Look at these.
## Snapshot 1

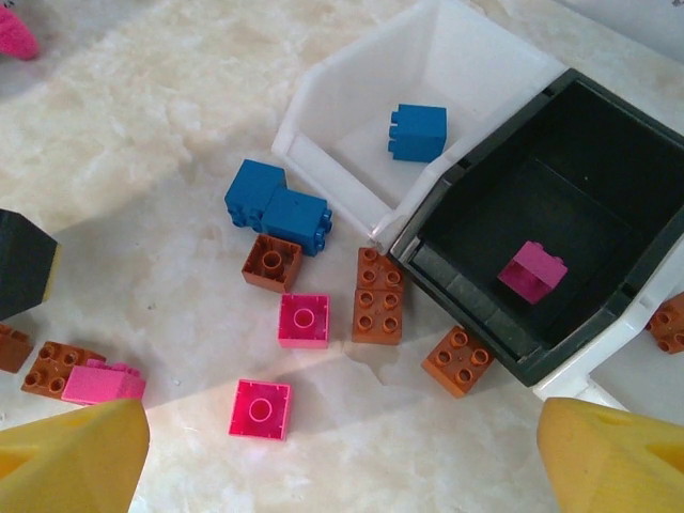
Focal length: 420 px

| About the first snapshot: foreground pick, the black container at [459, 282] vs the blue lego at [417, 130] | the black container |
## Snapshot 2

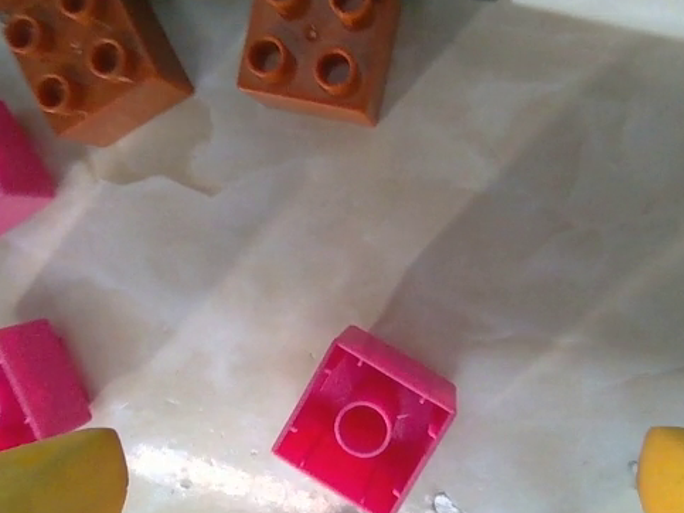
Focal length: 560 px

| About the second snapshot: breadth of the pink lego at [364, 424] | 3 cm |
